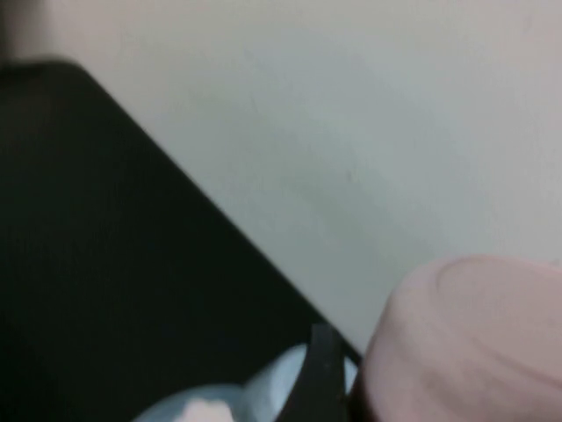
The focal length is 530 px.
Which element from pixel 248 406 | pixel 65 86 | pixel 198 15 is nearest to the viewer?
pixel 248 406

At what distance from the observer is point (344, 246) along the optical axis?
45.9 centimetres

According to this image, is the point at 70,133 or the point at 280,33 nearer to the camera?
the point at 280,33

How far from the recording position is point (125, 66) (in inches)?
22.54

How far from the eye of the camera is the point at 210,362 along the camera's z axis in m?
0.427

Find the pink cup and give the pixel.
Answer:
(474,344)

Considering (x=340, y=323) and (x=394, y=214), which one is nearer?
(x=394, y=214)

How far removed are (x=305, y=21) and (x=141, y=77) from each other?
0.235 metres

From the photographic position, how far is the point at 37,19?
25.59 inches

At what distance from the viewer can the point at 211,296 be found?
0.473m

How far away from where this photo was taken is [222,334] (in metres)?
0.449

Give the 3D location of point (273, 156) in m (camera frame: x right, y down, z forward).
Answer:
(-0.001, -0.055, 0.472)

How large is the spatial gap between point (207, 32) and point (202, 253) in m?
0.200

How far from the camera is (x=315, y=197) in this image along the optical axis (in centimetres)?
45.9

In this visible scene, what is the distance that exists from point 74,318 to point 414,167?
283mm

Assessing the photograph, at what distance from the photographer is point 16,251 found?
44.2 cm

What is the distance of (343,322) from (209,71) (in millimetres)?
263

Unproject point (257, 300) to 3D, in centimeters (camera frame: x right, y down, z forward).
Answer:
(-1.5, 7.6, 48.8)
